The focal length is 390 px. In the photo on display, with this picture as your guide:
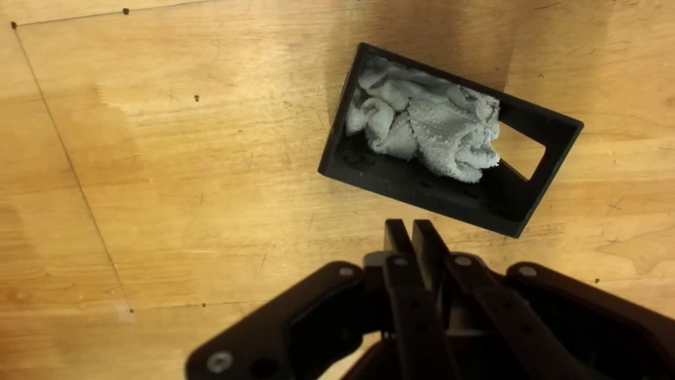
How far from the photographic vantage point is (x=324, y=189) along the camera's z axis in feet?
1.253

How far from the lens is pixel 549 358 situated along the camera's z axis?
3.01 inches

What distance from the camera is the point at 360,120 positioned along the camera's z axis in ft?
0.882

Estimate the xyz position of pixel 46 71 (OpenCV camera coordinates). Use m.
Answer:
(-0.265, -0.109, 0.350)

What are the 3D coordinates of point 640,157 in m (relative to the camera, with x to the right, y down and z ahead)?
(0.279, -0.033, 0.358)

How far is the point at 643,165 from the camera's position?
0.361m

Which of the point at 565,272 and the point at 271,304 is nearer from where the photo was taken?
the point at 271,304

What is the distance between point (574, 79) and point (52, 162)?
49.3cm

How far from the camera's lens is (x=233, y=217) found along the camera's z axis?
397mm

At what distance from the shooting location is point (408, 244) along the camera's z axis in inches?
5.67

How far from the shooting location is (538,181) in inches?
9.55

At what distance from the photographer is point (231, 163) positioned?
0.376 metres

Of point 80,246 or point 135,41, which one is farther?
point 80,246

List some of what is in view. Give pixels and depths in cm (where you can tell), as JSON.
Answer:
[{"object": "crumpled grey-white cloth", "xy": [438, 126], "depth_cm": 26.7}, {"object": "black box", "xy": [417, 202]}]

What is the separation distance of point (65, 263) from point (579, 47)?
1.811 ft

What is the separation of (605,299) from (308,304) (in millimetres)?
81

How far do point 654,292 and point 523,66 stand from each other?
0.289 m

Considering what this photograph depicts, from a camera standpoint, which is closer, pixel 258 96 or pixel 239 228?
pixel 258 96
